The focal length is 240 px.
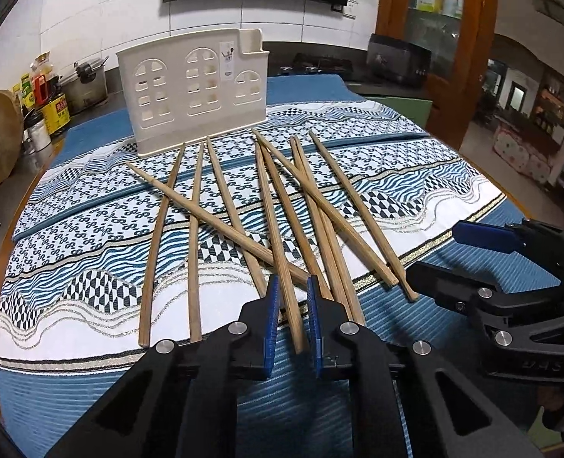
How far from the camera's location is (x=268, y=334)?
3.20 inches

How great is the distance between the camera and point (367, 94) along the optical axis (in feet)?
2.470

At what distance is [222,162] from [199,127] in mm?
75

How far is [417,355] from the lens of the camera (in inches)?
2.35

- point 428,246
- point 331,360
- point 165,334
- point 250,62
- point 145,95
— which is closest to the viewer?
point 331,360

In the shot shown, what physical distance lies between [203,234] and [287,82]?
1.463ft

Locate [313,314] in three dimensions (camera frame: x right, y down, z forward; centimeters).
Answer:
(1.2, 3.4, 9.1)

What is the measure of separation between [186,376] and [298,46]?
4.331 ft

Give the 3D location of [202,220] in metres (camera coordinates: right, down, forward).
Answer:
(-0.062, -0.007, 0.179)

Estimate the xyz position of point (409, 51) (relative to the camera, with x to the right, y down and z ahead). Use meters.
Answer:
(0.559, -0.794, 0.721)

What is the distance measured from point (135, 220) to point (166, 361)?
0.166m

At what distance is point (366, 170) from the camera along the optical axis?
25.2 cm

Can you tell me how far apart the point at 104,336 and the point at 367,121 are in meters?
0.420

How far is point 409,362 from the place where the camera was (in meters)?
0.060

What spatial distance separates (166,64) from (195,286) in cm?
23.6

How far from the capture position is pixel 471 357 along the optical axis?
0.108 meters

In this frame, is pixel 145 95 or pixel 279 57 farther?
pixel 279 57

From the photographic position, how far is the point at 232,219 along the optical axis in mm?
185

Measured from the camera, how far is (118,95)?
0.668 metres

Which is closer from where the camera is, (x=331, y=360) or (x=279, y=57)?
(x=331, y=360)

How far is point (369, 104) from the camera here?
1.393ft

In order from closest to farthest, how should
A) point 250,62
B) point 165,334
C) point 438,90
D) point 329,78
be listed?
point 165,334, point 250,62, point 329,78, point 438,90

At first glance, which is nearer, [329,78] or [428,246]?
[428,246]
